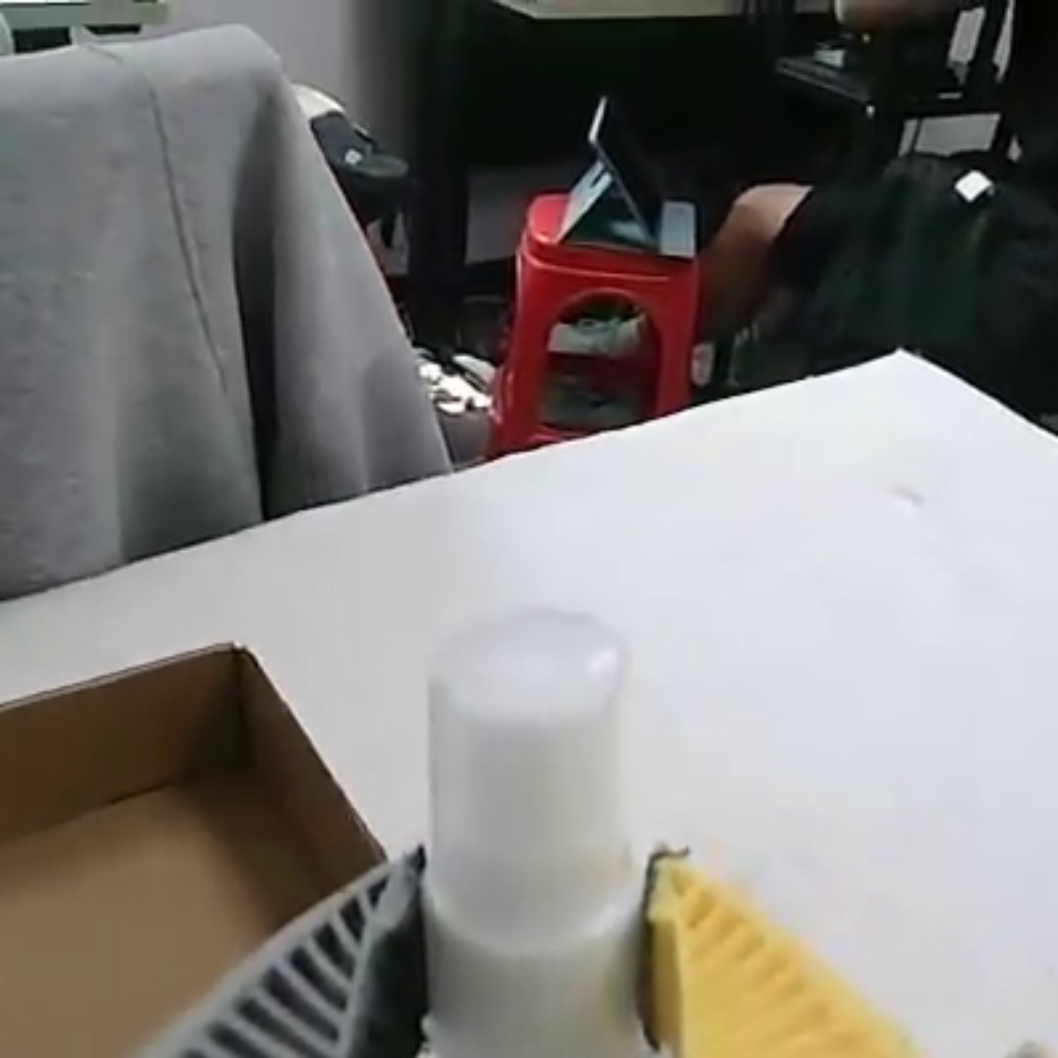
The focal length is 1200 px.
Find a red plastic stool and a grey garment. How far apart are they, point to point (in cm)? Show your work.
Red plastic stool: pixel (596, 336), depth ≈ 178.1 cm
Grey garment: pixel (54, 291), depth ≈ 45.6 cm
Difference across the image ≈ 40.2 cm
Depth difference = 178.1 - 45.6 = 132.5 cm
Straight-line distance = sqrt(difference across the image^2 + depth difference^2) = sqrt(40.2^2 + 132.5^2) = 138.5 cm
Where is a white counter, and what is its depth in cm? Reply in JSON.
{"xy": [984, 612], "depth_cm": 53.7}
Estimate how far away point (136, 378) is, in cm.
49.8
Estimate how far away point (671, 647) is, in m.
0.499
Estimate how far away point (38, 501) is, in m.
0.488
